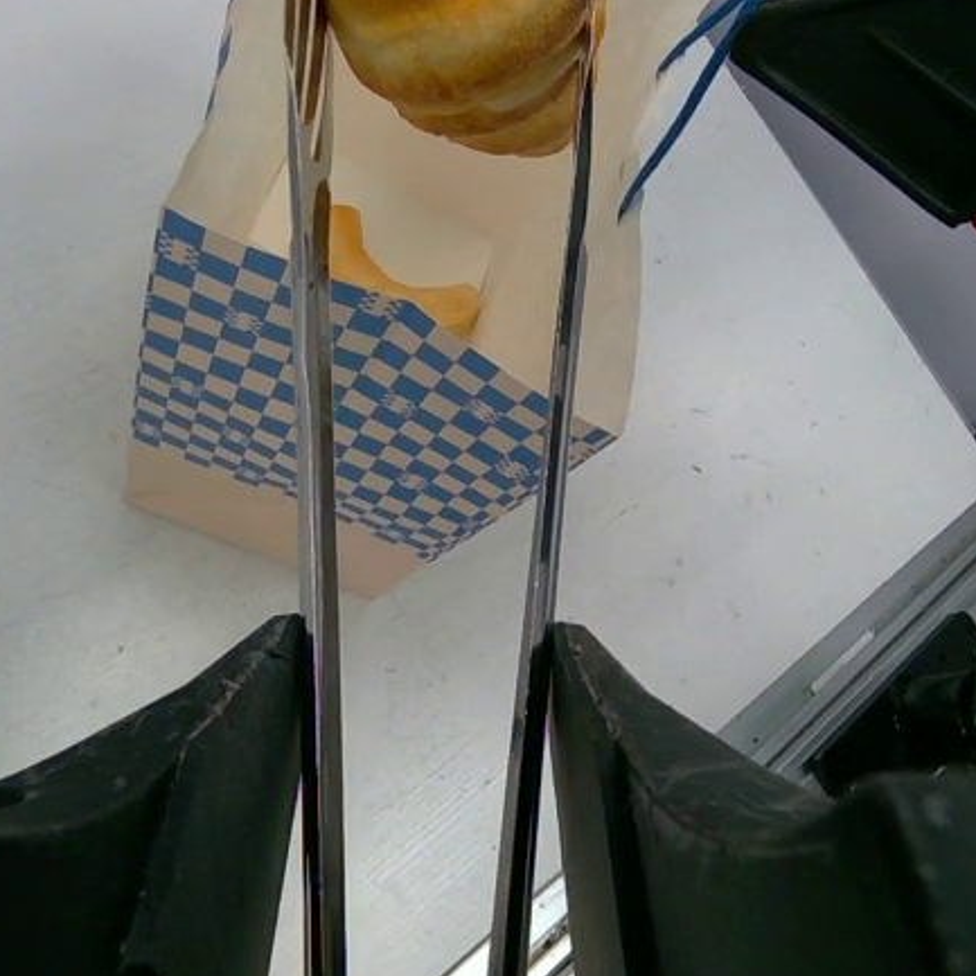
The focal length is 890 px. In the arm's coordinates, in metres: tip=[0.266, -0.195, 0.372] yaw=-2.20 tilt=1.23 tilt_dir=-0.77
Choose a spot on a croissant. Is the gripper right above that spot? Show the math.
Croissant: at (474, 71)
Where the gripper would land: (200, 771)
Gap right in the image ≈ 0.003 m
Gap up in the image ≈ 0.115 m
Image right, in the arm's axes = (cos(yaw), sin(yaw)) = (cos(-2.20), sin(-2.20)) = (-0.589, -0.808)
Image up, in the arm's axes = (-sin(yaw), cos(yaw)) = (0.808, -0.589)
Move = gap right · image right + gap up · image up = 0.003 · (-0.589, -0.808) + 0.115 · (0.808, -0.589) = (0.091, -0.070) m
New position = tip + move = (0.266, -0.195) + (0.091, -0.070) = (0.357, -0.265) m
Length of the move = √(0.091² + (-0.070)²) = 0.115 m
Lined up (within 0.02 m)? 0.115 ≥ 0.02, so no
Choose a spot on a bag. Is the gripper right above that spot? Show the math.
Bag: at (440, 415)
Where the gripper would land: (200, 771)
Gap right in the image ≈ 0.045 m
Gap up in the image ≈ 0.105 m
Image right, in the arm's axes = (cos(yaw), sin(yaw)) = (cos(-2.20), sin(-2.20)) = (-0.589, -0.808)
Image up, in the arm's axes = (-sin(yaw), cos(yaw)) = (0.808, -0.589)
Move = gap right · image right + gap up · image up = 0.045 · (-0.589, -0.808) + 0.105 · (0.808, -0.589) = (0.058, -0.098) m
New position = tip + move = (0.266, -0.195) + (0.058, -0.098) = (0.324, -0.293) m
Length of the move = √(0.058² + (-0.098)²) = 0.114 m
Lined up (within 0.02 m)? 0.114 ≥ 0.02, so no
